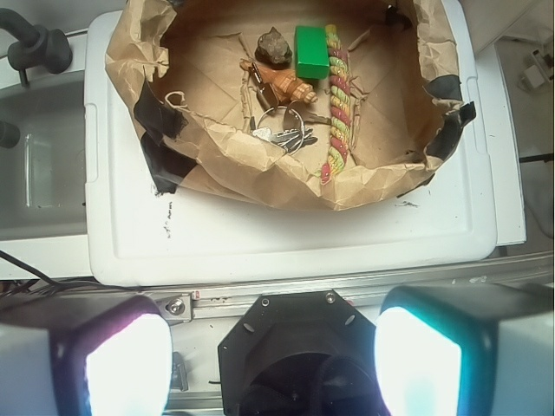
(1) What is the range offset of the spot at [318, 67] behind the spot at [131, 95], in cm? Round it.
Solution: 6 cm, approximately.
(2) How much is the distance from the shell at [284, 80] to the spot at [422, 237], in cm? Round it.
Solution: It comes to 20 cm.
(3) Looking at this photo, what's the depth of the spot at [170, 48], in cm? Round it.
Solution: Close to 28 cm.
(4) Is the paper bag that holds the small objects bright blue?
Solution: No, the paper bag is brown.
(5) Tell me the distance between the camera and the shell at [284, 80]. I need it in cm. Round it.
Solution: 26 cm.
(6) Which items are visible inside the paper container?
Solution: A rock, a green block, an orange-brown shell-like object, keys and a braided rope.
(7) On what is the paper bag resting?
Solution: On a white plastic surface.
